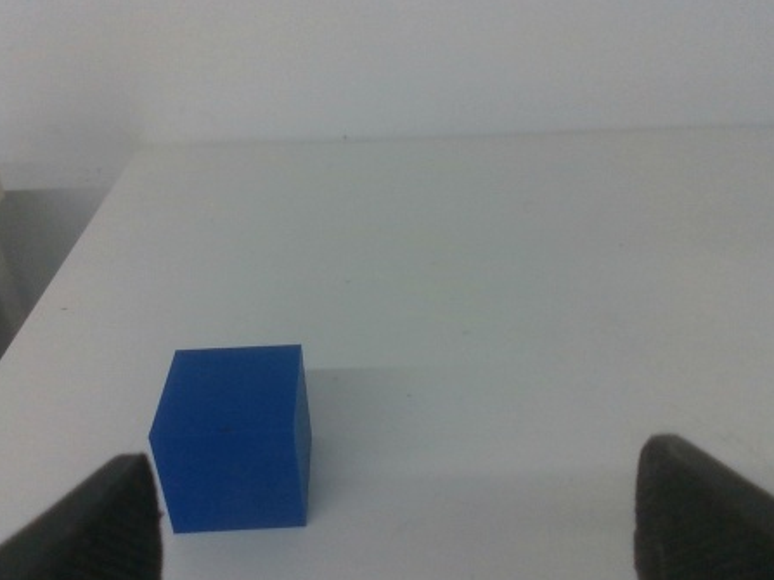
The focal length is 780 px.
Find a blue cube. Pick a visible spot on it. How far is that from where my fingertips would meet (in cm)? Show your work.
Where the fingertips would meet: at (404, 504), depth ≈ 11.9 cm
Blue cube: at (231, 425), depth ≈ 27.0 cm
Ahead = object depth − fingertip depth = 27.0 − 11.9 = 15.1 cm
Right of the fingertips ≈ -5.5 cm
Down from the fingertips ≈ 1.2 cm
Distance = √(ahead² + right² + down²) = √(15.1² + (-5.5)² + 1.2²) = 16.1 cm
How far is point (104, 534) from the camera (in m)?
0.097
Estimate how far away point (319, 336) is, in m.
0.401
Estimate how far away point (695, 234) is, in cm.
47.1
